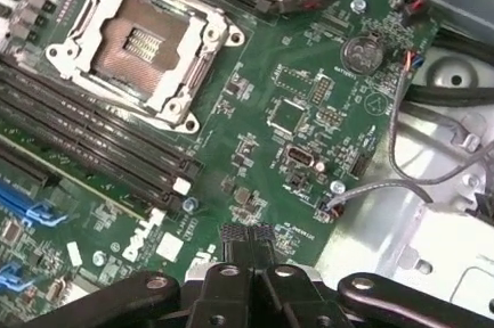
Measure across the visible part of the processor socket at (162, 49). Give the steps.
Real size ≈ 8.2 cm
Edges: (84, 8), (206, 72)
Size in pixels = √((206 - 84)² + (72 - 8)²) = 138 px
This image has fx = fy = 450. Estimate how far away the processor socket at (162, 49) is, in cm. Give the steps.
Distance = focal length × real size / size in pixels = 450 × 8.2 / 138 = 26.7 cm
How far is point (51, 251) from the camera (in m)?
0.263
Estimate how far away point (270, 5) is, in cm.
24.1
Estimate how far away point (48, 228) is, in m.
0.264
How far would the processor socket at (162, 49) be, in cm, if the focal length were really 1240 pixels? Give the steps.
Distance = focal length × real size / size in pixels = 1240 × 8.2 / 138 = 73.7 cm
